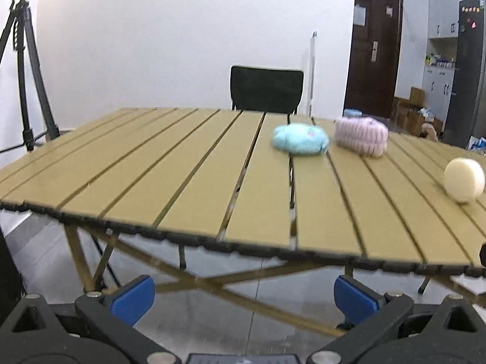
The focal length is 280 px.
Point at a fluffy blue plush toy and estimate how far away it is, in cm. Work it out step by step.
Position in the image: (295, 138)
Opposite edges: (272, 138), (329, 139)
Apparent size = √((329 − 272)² + (139 − 138)²) = 57 px
Actual size ≈ 8.8 cm
Distance = focal length × actual size / apparent size = 280 × 8.8 / 57 = 43.2 cm
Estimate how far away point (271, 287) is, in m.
0.835
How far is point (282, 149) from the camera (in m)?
0.423
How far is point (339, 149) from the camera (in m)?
0.455
